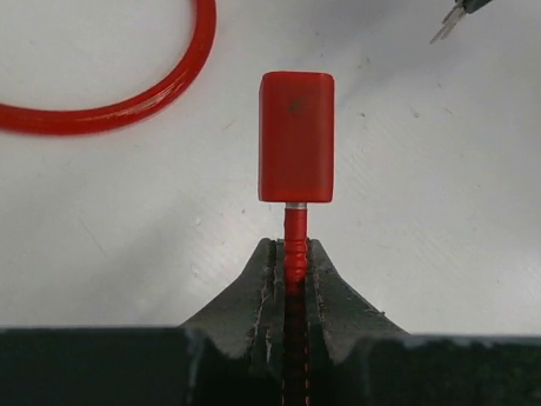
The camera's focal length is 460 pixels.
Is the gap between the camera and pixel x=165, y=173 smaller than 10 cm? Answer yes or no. No
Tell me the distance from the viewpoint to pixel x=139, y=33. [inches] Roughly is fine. Roughly 10 in.
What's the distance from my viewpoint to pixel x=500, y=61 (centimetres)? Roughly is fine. Its depth is about 36 cm.
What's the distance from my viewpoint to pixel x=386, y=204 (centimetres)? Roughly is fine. Estimated at 29 cm.
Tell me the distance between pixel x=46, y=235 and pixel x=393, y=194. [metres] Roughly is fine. Straight line: 0.20 m.
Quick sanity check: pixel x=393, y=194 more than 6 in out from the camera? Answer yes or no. Yes
